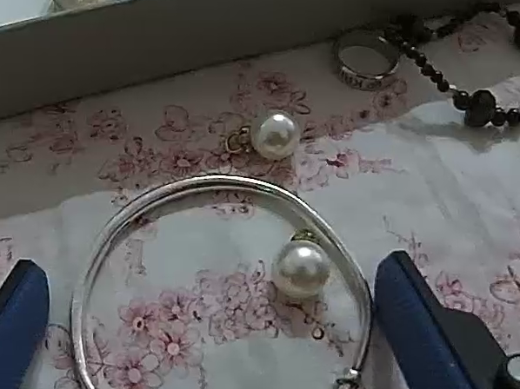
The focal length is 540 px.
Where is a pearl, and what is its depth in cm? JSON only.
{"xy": [303, 265], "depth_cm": 11.9}
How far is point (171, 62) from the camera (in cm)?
15.5
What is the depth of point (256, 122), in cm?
14.2
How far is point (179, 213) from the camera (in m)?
0.14
